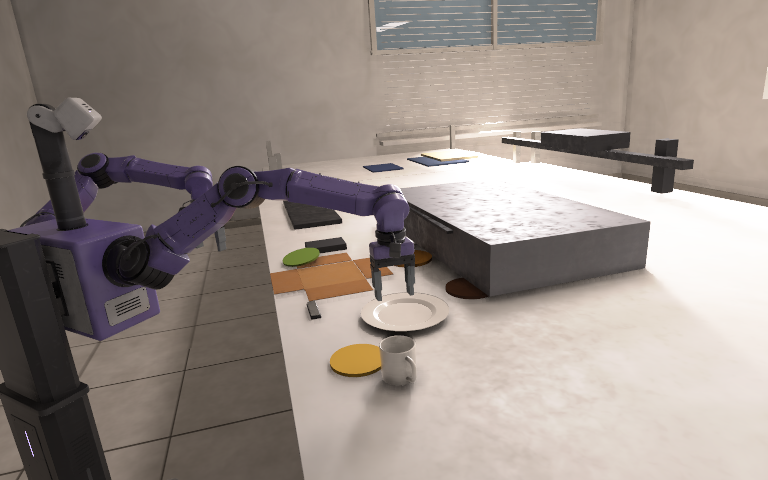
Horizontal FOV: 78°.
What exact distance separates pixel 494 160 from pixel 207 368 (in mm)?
3185

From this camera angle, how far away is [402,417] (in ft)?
3.428

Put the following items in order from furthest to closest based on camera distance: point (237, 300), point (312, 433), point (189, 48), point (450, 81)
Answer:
point (450, 81)
point (189, 48)
point (237, 300)
point (312, 433)

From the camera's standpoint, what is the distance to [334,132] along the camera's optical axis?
19.752 feet

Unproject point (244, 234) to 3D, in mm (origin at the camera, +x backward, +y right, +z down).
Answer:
(-5605, -1635, -64)

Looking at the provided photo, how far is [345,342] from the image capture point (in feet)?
4.529

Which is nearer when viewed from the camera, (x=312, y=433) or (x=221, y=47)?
(x=312, y=433)

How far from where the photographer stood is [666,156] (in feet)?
8.746

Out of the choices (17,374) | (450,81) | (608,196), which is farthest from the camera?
(450,81)

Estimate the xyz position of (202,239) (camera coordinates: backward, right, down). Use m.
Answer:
(-1.115, -0.423, -0.001)

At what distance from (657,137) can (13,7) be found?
7796 millimetres

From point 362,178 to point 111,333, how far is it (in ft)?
10.209

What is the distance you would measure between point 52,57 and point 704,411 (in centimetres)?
620.3

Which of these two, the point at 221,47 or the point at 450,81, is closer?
the point at 221,47

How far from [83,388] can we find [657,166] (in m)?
2.824

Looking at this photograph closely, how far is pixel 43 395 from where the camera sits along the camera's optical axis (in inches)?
42.95

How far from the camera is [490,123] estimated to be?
6.421 m

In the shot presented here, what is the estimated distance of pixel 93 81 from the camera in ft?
16.964

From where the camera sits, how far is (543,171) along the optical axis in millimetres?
3869

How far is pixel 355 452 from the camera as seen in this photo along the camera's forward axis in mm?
951

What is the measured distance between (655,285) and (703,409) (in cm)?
69.1

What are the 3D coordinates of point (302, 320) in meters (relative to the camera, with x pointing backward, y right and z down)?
(-1.536, -0.262, 0.259)
